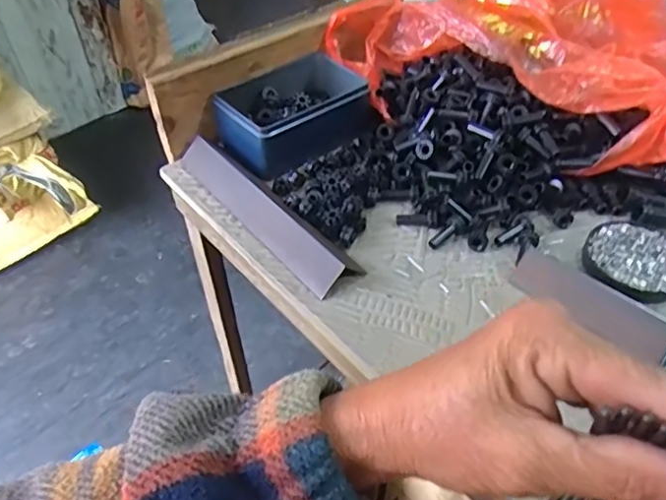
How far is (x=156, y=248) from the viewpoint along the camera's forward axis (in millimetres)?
1766

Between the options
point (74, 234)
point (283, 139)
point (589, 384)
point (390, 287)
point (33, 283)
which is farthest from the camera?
point (74, 234)

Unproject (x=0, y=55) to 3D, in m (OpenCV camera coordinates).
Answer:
(-1.224, -0.716, 2.124)

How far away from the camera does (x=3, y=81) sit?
58.95 inches

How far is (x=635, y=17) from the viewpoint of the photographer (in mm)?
608

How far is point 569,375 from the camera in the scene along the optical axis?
172mm

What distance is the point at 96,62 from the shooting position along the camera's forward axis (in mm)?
2230

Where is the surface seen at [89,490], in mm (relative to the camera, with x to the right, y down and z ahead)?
(-96, 95, 227)

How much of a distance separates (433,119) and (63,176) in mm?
1394

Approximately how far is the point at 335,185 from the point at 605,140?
0.887 feet

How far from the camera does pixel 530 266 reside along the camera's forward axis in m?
0.490

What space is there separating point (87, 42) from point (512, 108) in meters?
1.999

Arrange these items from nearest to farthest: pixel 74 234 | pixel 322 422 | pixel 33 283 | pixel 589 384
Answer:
1. pixel 589 384
2. pixel 322 422
3. pixel 33 283
4. pixel 74 234

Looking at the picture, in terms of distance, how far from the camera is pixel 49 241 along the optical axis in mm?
1735

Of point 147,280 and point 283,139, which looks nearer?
point 283,139

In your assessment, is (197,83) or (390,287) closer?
(390,287)

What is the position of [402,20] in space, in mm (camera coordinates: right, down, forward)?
(84, -275, 686)

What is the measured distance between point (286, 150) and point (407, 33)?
226mm

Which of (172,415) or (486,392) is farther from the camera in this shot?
(172,415)

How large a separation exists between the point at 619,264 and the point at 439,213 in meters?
0.163

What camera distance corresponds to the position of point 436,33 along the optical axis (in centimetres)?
65.9

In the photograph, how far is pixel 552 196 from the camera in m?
0.560

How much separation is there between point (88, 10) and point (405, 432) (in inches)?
88.36
